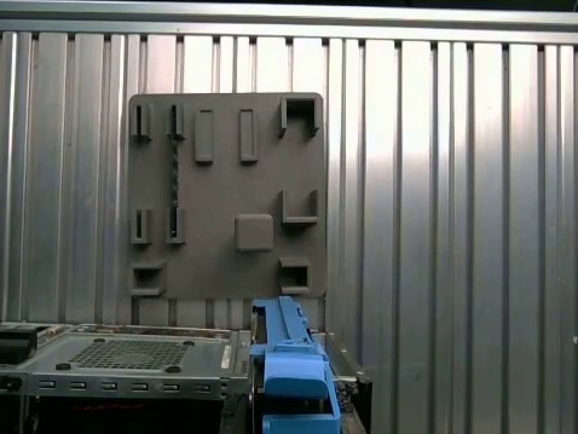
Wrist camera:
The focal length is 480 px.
**Not the pixel distance, the real one: how far is the grey fixture plate near x=226, y=180 from the slatted metal table near x=477, y=223, in millimetres?**
~273 mm.

**Not the pixel distance, the real one: how far is the open PC case near x=53, y=383 from the spot at pixel x=464, y=104, in millimetres?**
~478 mm.

**Not the pixel distance, the real one: how far is the spot at pixel x=334, y=302 from the spot at pixel x=67, y=77, in millimetres?**
~379 mm.

**Not the pixel distance, the real one: how far is the spot at pixel x=17, y=249 from the spot at pixel x=70, y=244, in millimetres?**
~58 mm.

**Not the pixel distance, the real one: how far is the spot at pixel x=190, y=383 from the spot at pixel x=344, y=19, in millimetres?**
~406 mm.

**camera to the open PC case near x=53, y=383 distance pls
(in millimetres)**
~327 mm.

**From the camera, how far is the grey fixture plate near x=226, y=180, in millimetres?**
~501 mm.

**Find the distance between the slatted metal table near x=477, y=223 and the camera. (in millimetres)**
~529 mm.

